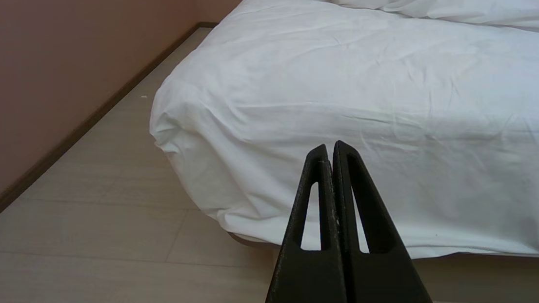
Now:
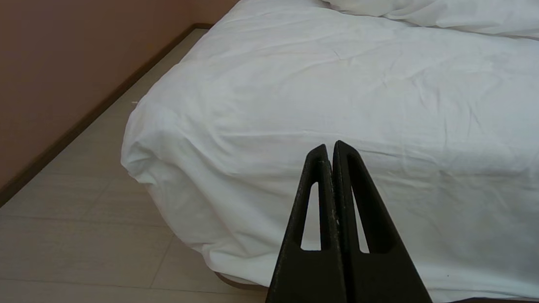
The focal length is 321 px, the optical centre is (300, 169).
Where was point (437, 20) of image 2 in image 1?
[428, 12]
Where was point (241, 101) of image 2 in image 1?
[254, 78]
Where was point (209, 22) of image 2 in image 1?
[213, 21]
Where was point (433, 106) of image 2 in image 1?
[420, 81]
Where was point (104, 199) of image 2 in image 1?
[119, 184]
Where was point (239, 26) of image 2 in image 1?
[248, 18]
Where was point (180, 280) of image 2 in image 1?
[192, 255]
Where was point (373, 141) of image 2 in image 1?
[368, 110]
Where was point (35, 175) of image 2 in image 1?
[54, 163]
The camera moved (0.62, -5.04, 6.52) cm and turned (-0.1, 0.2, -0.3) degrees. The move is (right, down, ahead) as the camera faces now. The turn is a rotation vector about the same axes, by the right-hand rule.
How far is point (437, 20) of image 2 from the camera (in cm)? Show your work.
In image 1: (428, 12)
Lens distortion: small
With the camera's turn undone = (428, 12) rotated by (0.1, -0.2, 0.3) degrees = (428, 12)
Parallax in x = 428 − 437 = -9 px, too small to triangulate
Estimated depth ≈ 67.4 cm
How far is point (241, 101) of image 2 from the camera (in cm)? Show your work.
In image 1: (254, 78)
Lens distortion: small
With the camera's turn undone = (254, 78) rotated by (0.1, -0.2, 0.3) degrees = (253, 77)
Parallax in y = 77 − 101 = -24 px
Pixels from centre = 77 − 169 = -92 px
Depth = (focal length × move down − pixels from centre × move ahead) ÷ parallax = (321 × (-5.04) − (-92) × 6.52) ÷ (-24) = (-1617.84 − (-599.84)) ÷ (-24) = -1018 ÷ (-24) = 42.4 cm
